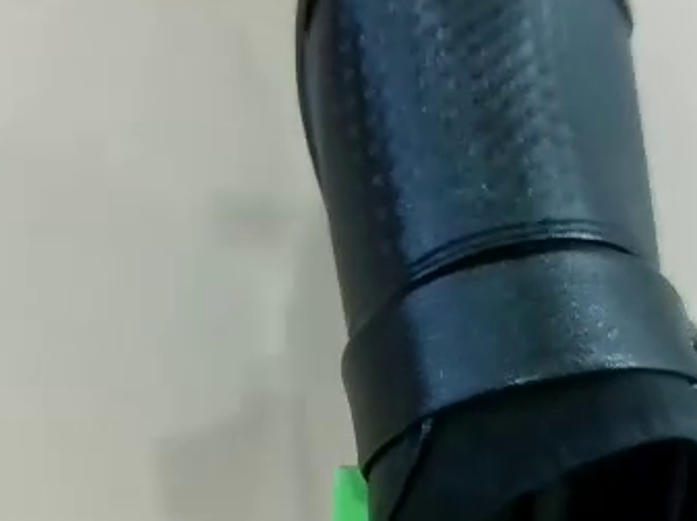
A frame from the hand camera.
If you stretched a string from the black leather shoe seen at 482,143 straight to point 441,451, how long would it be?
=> 5.6 cm.
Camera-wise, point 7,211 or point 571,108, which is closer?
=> Point 571,108.
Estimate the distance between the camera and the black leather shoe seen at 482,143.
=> 13.6 cm.
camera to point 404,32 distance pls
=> 14.4 cm.
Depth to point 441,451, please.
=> 11.9 cm.
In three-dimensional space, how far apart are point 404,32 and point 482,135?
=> 2.7 cm.
